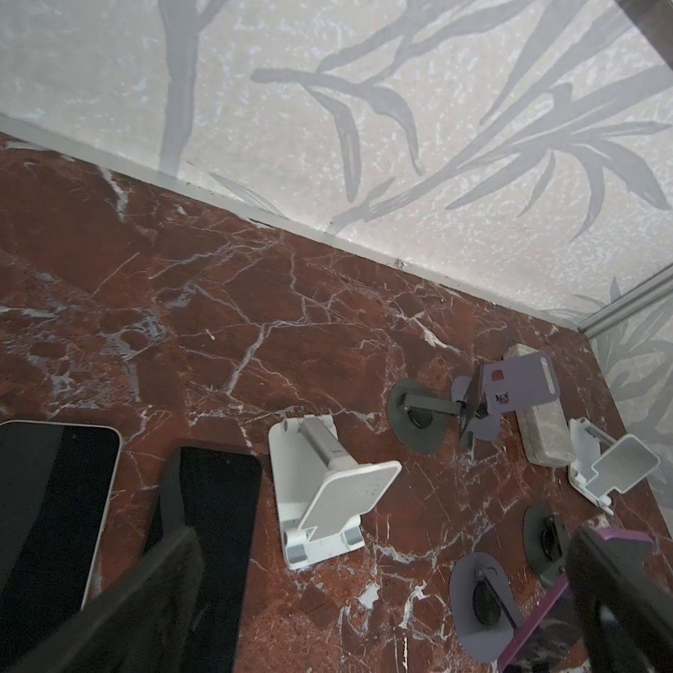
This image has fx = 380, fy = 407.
[request] Relative to the TCP, is the white stand at 327,489 off to the right? Return a boolean.
[reply] False
[request] how far ahead of the gripper tips is the white stand at 327,489 along its axis
[reply] Roughly 0.117 metres ahead of the tips.
[request] L/R offset to the phone at 10,578 from the tips?
[reply] I'd say 0.212 metres left.
[request] Along the approach direction, how far must the gripper still advance to reach the phone at 10,578?
[reply] About 0.070 metres, forward only.
[request] How far up or down in the gripper frame must the TCP shift to be aligned with the phone at 10,578?
[reply] I'd say 0.124 metres down.
